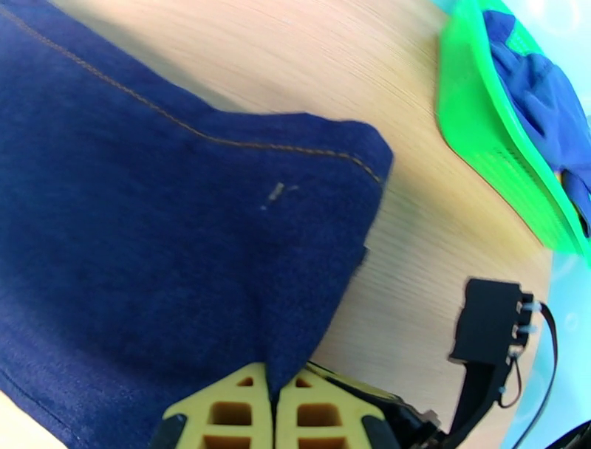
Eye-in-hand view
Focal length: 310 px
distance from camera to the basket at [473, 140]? It's 214 mm away.
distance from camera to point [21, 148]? It's 132 mm away.
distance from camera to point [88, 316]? It's 137 mm away.
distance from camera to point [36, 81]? It's 138 mm away.
